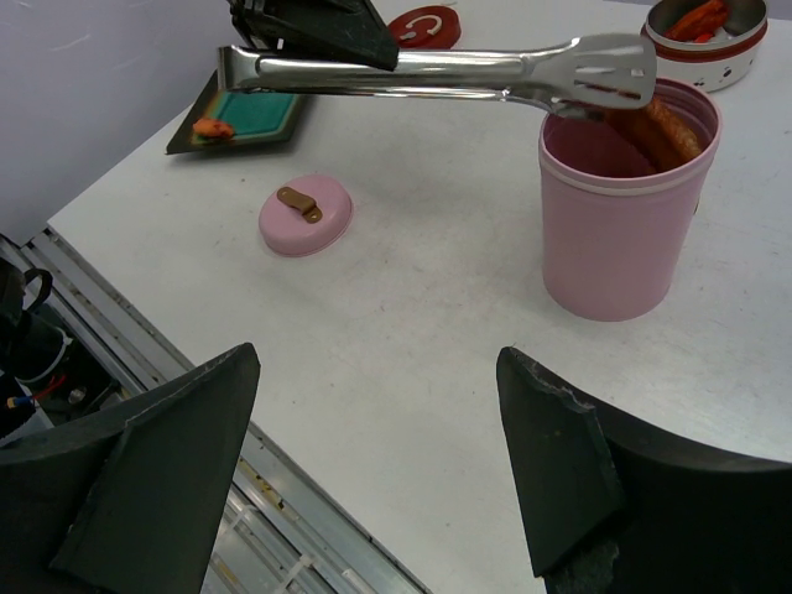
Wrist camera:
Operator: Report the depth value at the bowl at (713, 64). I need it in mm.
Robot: around 483 millimetres
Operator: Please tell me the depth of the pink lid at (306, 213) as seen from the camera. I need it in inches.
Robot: around 20.8 inches
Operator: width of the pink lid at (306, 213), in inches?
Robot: around 4.2 inches
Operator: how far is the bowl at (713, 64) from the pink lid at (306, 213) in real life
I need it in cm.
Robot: around 44.3 centimetres
